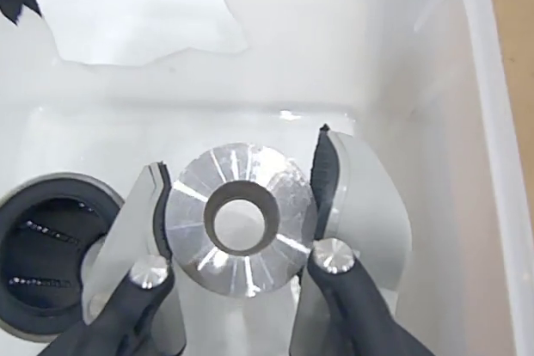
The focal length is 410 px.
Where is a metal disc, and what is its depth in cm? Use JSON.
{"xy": [253, 174], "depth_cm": 11.4}
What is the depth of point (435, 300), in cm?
13.8
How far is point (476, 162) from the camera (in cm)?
11.6
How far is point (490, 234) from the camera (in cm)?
10.8
